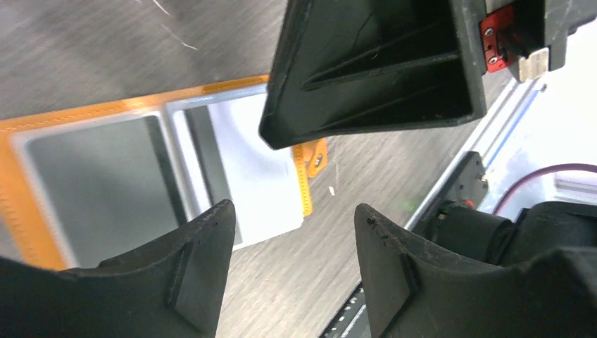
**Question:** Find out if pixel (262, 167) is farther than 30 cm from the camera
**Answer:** No

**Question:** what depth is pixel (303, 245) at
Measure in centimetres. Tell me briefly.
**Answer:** The depth at pixel (303, 245) is 23.8 cm.

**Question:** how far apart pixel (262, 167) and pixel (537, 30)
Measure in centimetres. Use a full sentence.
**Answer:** In the real scene, pixel (262, 167) and pixel (537, 30) are separated by 14.1 cm, point to point.

